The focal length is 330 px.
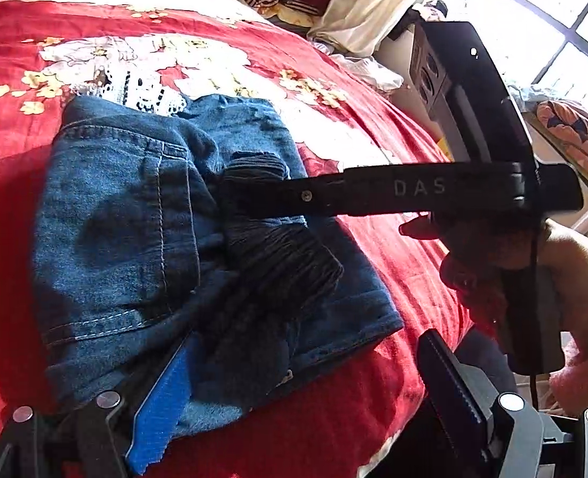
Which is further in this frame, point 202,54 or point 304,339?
point 202,54

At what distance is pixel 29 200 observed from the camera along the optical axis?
0.145 m

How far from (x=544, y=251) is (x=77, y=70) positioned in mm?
394

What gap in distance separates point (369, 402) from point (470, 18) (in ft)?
8.115

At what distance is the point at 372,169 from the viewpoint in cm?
11.1

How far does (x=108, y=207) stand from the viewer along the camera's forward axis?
0.384 ft

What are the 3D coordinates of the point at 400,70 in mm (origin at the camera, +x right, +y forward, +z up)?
(620, 1693, 1006)

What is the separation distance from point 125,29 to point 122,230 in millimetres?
441

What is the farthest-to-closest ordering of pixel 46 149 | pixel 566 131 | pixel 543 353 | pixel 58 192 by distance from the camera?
pixel 566 131 > pixel 46 149 > pixel 543 353 > pixel 58 192

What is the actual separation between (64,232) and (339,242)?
0.524ft

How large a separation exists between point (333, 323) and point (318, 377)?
0.031 metres

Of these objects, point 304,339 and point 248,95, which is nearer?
point 304,339

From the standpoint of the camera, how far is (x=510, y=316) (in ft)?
0.469

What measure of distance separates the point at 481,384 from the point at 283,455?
108 mm

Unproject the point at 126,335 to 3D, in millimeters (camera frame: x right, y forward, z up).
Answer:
(-60, 103, -34)

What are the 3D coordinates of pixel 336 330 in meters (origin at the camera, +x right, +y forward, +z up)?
(0.022, 0.170, -0.049)

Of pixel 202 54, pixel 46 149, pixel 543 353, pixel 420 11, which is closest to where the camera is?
pixel 543 353

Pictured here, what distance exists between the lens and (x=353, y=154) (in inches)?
13.50

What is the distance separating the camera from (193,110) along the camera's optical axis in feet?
0.703

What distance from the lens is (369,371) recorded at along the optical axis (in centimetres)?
18.5

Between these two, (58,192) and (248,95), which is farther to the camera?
(248,95)

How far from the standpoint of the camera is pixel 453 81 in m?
0.121

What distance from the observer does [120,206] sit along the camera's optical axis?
0.120m
